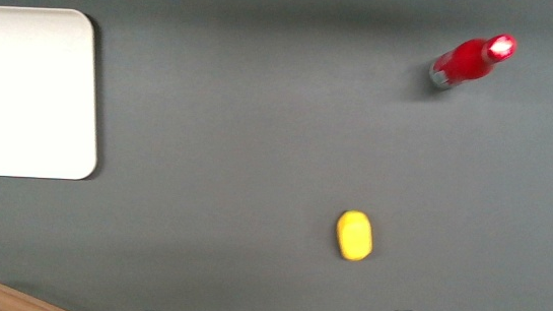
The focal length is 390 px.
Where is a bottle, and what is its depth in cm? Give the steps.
Location: (464, 62)
Endpoints: (465, 43), (481, 77)
Size in the image = √((481 - 465)² + (77 - 43)²) = 38 px
Physical size ≈ 4.7 cm
Distance from the camera = focal length × physical size / size in the image = 390 × 4.7 / 38 = 48.2 cm
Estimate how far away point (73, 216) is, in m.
0.650
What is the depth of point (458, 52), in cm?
50.5
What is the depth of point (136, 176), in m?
0.639
